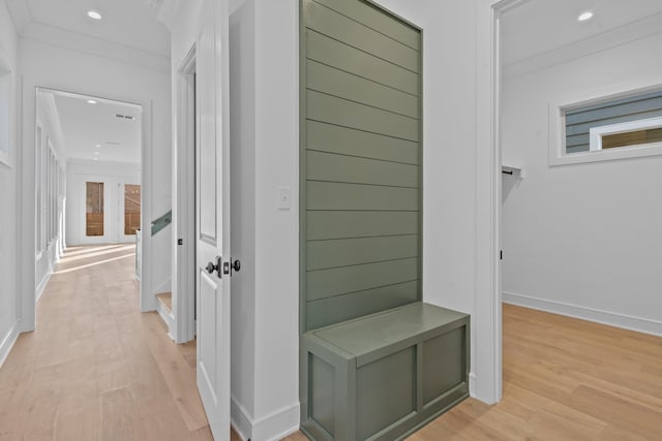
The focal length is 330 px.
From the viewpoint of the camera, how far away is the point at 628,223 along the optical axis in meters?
3.13

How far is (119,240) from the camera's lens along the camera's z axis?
1130 cm

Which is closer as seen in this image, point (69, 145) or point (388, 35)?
point (388, 35)

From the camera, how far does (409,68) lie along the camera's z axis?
2.24 m

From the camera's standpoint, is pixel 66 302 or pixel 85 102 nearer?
pixel 66 302

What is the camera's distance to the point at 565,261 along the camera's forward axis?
3.54 meters

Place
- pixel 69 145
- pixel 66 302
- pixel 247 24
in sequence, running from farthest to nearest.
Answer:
1. pixel 69 145
2. pixel 66 302
3. pixel 247 24

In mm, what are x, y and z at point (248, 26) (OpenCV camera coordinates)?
(-403, -954, 1619)

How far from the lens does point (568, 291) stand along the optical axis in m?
3.52

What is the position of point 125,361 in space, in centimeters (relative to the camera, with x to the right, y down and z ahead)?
(-153, 106, 246)

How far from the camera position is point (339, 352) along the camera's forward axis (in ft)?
4.86

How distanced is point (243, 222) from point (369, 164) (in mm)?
837

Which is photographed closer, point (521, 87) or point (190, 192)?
point (190, 192)

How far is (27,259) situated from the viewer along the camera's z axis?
298cm

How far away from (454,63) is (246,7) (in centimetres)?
130

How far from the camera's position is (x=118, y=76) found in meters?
3.45

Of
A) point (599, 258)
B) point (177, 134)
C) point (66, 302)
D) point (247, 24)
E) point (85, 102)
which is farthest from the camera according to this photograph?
point (85, 102)

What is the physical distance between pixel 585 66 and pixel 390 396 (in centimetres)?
382

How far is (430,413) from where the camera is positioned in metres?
1.78

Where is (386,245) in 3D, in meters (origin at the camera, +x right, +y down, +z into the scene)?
(0.35, 0.16, 2.11)

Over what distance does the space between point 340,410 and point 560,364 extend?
193 centimetres

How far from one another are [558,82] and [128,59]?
4.61 m

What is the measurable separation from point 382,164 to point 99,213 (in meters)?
11.9
